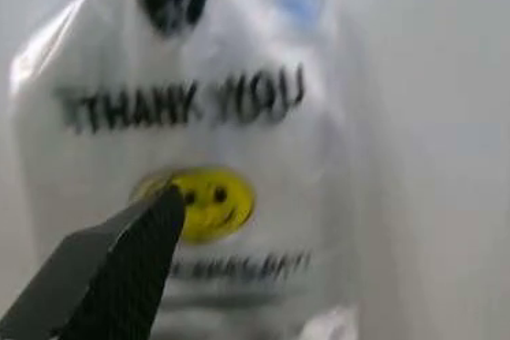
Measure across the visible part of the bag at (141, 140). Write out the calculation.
True size ≈ 34.3 cm
Endpoints: (19, 146), (346, 132)
Size in pixels = √((346 − 19)² + (146 − 132)²) = 327 px
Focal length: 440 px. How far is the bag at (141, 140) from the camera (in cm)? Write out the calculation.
Depth = focal length × true size / size in pixels = 440 × 34.3 / 327 = 46.2 cm
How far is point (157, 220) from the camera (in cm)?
10.3
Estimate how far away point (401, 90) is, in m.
0.49
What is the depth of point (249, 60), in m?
0.45
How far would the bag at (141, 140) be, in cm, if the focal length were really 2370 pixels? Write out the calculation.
Depth = focal length × true size / size in pixels = 2370 × 34.3 / 327 = 248.6 cm
